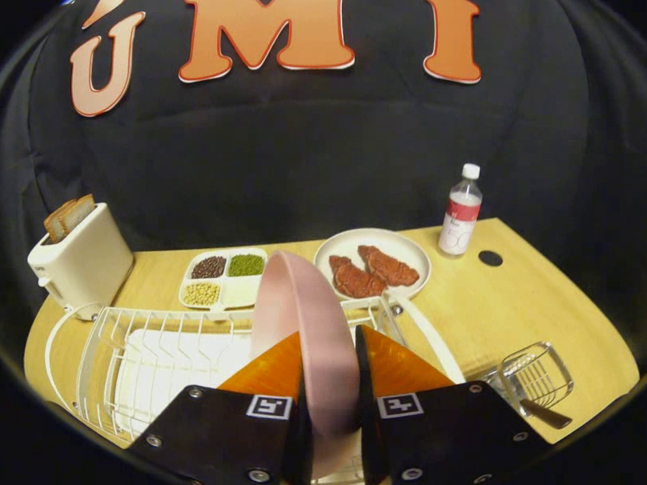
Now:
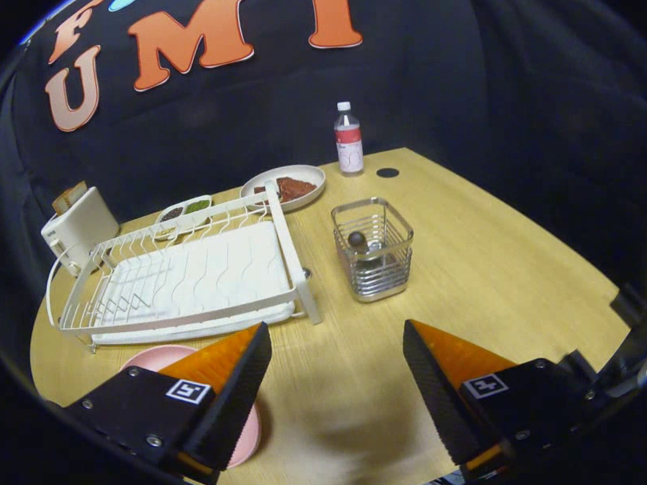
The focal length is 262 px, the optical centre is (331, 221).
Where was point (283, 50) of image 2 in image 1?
[389, 68]
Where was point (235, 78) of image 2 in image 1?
[321, 92]
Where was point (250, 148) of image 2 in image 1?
[322, 190]
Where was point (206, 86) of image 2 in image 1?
[279, 94]
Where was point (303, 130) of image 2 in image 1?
[393, 181]
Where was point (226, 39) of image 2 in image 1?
[319, 34]
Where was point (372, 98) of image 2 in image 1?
[479, 154]
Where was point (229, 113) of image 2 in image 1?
[305, 139]
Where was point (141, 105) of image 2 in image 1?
[185, 101]
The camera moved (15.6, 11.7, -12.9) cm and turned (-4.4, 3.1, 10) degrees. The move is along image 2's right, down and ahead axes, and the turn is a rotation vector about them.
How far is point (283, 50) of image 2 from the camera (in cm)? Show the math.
Match in image 1: (389, 68)
Lens distortion: too large to triangulate
Estimated depth ~ 52.4 cm
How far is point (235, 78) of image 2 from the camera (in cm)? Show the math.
Match in image 1: (321, 92)
Lens distortion: too large to triangulate
Estimated depth ~ 54.1 cm
